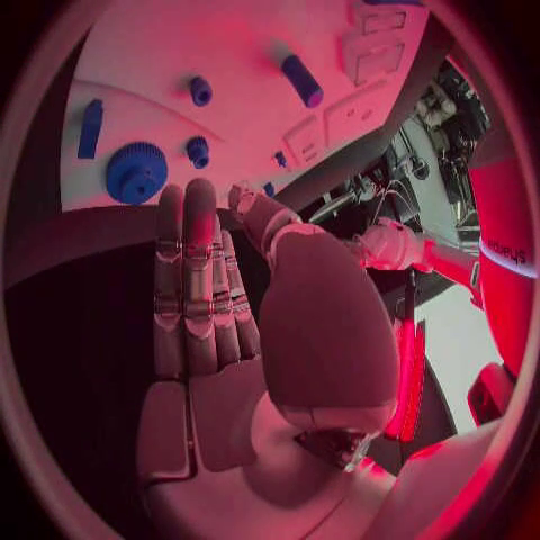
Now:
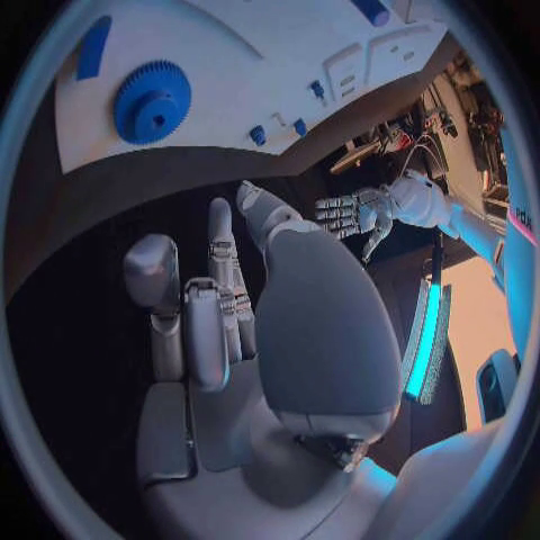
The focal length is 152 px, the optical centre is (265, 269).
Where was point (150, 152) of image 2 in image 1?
[134, 209]
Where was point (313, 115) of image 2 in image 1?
[280, 179]
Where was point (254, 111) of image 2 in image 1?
[224, 181]
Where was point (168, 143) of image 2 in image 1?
[149, 204]
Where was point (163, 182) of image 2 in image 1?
[145, 233]
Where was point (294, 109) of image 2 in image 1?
[261, 176]
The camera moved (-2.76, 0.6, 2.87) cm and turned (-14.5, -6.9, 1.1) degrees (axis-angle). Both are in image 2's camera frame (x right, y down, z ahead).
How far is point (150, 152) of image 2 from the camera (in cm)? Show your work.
Same point in image 1: (134, 209)
Lens distortion: too large to triangulate
Estimated depth ≈ 12.1 cm
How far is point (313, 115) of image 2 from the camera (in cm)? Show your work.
Same point in image 1: (280, 179)
Lens distortion: too large to triangulate
Estimated depth ≈ 22.5 cm
